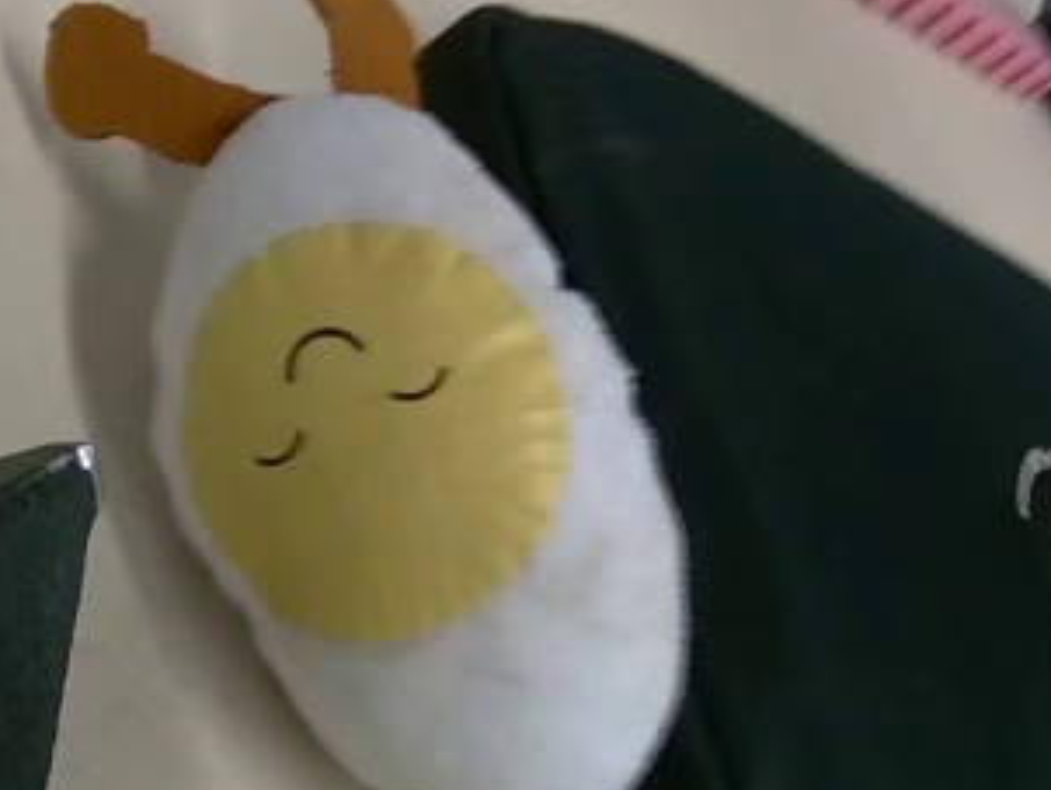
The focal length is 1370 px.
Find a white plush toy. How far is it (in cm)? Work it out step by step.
Position in the image: (408, 464)
Endpoints: (164, 478), (603, 331)
Apparent size = √((603 - 164)² + (478 - 331)²) = 463 px
Actual size ≈ 5.3 cm
Distance = focal length · actual size / apparent size = 1370 · 5.3 / 463 = 15.7 cm
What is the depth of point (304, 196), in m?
0.159
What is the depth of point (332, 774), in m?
0.153
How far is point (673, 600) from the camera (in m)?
0.152
